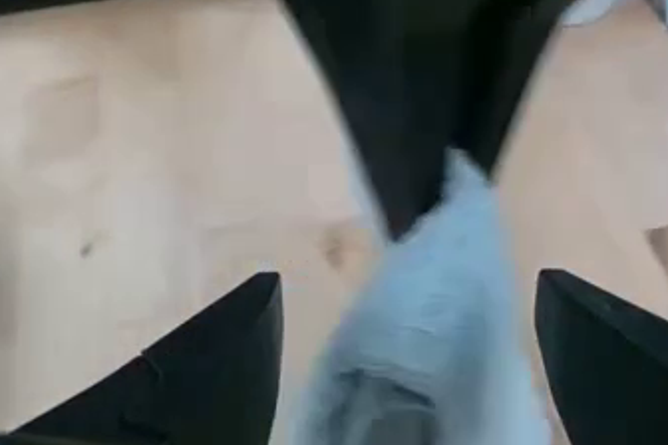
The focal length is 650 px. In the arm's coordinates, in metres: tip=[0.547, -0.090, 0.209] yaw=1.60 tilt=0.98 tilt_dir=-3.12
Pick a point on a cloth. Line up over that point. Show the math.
Cloth: at (418, 382)
Where the gripper would land: (397, 328)
Offset right in the picture ≈ 0.004 m
Offset up in the picture ≈ -0.009 m
Picture right, in the arm's axes = (cos(yaw), sin(yaw)) = (cos(1.60), sin(1.60)) = (-0.029, 1.000)
Picture up, in the arm's axes = (-sin(yaw), cos(yaw)) = (-1.000, -0.029)
Move = offset right * picture right + offset up * picture up = 0.004 * (-0.029, 1.000) + (-0.009) * (-1.000, -0.029) = (0.009, 0.004) m
Goal = tip + move = (0.547, -0.090) + (0.009, 0.004) = (0.556, -0.086) m
Distance to move = sqrt(0.009^2 + 0.004^2) = 0.010 m
Lined up to begin with (within 0.02 m)? 0.010 < 0.02, so yes
